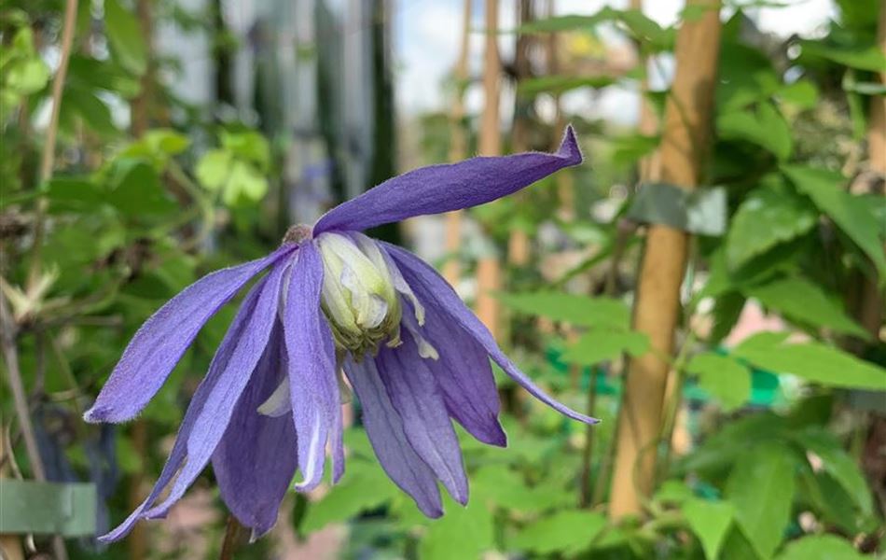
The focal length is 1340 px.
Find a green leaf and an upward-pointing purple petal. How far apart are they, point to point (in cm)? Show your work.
Green leaf: at (571, 308), depth ≈ 38.3 cm
Upward-pointing purple petal: at (448, 187), depth ≈ 21.7 cm
Difference across the image ≈ 4.3 cm
Depth difference = 38.3 − 21.7 = 16.6 cm
Total distance = √(difference across the image² + depth difference²) = √(4.3² + 16.6²) = 17.1 cm
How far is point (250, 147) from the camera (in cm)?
46.0
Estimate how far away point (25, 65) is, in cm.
37.9
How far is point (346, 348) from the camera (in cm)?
24.0
